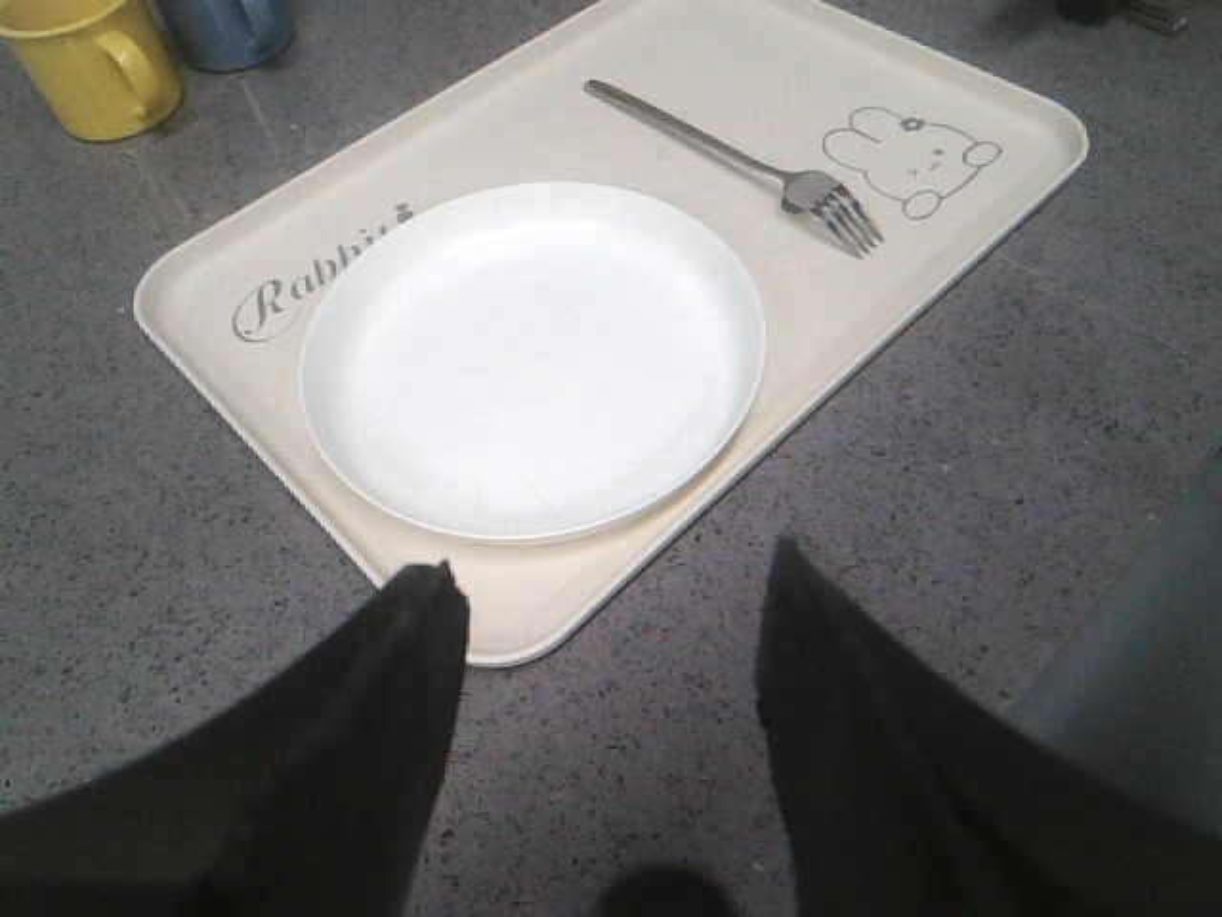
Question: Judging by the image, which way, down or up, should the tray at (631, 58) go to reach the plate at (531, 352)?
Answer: down

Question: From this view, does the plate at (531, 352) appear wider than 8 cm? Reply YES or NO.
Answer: YES

